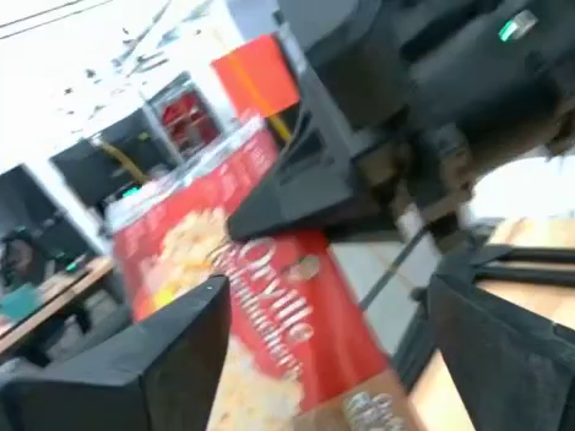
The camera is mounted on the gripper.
Along the tool's pointing axis, how far past the tip is the popcorn bag at pixel (x=308, y=387)? Report lengths in meters.
Answer:
0.025
In the wrist view, how should the gripper be shifted to sit in line with the popcorn bag at pixel (x=308, y=387)? Report lengths in meters. Count right and down as positive.
Answer:
(-0.008, +0.055)
